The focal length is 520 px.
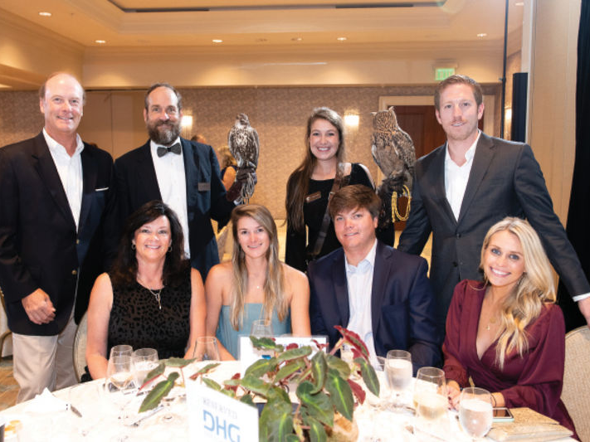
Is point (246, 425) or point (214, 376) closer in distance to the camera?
point (246, 425)

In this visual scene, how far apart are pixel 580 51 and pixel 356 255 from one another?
63.8 inches

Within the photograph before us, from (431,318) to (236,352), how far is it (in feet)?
2.84

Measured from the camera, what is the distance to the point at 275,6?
286 inches

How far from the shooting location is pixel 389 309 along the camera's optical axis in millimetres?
2213

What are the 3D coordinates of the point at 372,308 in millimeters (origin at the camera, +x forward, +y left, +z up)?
(2247, -335, -378)

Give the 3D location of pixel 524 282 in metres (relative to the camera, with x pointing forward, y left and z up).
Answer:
(1.89, -0.84, -0.22)

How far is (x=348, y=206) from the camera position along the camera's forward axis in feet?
7.40

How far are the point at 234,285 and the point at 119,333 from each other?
0.52m

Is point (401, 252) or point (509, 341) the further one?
point (401, 252)

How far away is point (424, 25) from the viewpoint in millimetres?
7629

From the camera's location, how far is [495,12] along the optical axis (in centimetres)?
703

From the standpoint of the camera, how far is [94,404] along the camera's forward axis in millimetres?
1493

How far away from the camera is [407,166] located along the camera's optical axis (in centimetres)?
250

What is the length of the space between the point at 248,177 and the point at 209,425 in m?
1.51

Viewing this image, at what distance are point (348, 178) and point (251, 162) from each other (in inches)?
23.0

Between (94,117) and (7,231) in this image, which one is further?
(94,117)

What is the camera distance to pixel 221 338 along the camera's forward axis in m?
2.39

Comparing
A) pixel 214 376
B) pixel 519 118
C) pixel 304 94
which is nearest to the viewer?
pixel 214 376

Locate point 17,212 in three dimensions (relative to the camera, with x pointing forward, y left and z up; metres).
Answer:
(2.36, 1.26, 0.04)

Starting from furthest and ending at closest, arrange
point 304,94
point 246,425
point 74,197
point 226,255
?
point 304,94
point 226,255
point 74,197
point 246,425

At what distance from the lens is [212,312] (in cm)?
235

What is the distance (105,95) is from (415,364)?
975 centimetres
